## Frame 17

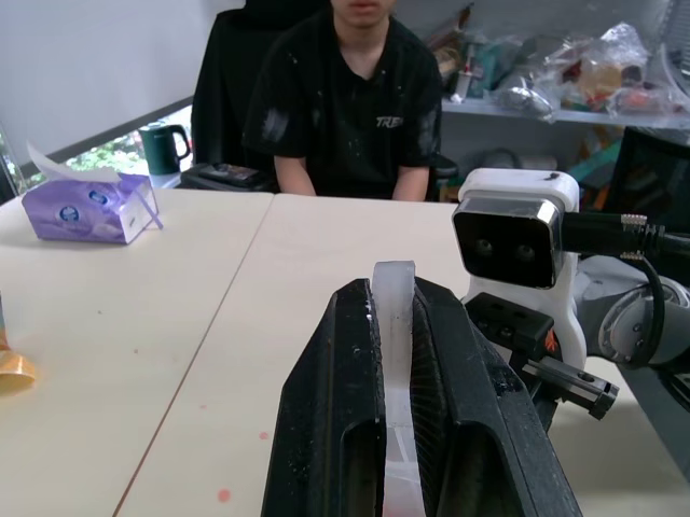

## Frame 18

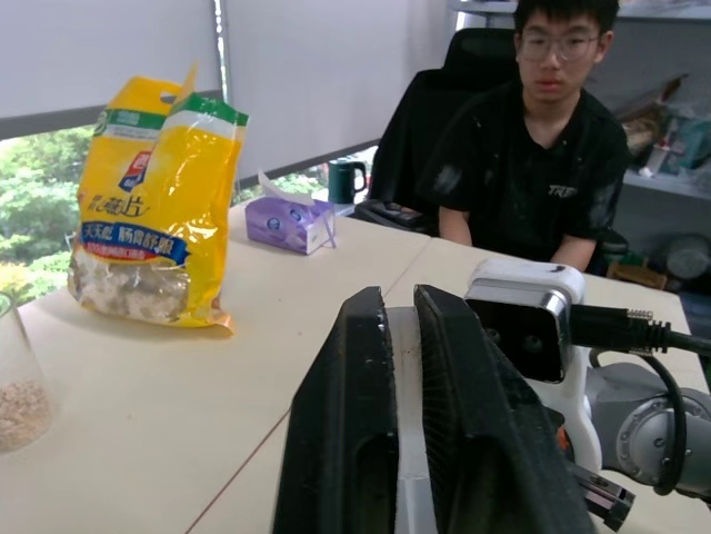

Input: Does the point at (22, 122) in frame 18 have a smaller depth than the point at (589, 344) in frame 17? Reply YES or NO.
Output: NO
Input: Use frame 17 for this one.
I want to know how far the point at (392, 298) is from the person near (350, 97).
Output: 86.7 cm
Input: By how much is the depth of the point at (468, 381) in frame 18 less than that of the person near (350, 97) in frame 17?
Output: 81.8 cm
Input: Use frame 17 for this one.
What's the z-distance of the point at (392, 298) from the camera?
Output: 8.9 cm
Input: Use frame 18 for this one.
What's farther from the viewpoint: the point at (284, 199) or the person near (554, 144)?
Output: the person near (554, 144)
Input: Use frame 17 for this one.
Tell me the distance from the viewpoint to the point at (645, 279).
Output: 25.1 cm
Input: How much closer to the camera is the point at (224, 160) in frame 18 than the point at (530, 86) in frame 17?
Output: 80.5 cm
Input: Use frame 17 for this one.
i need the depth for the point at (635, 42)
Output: 119.7 cm
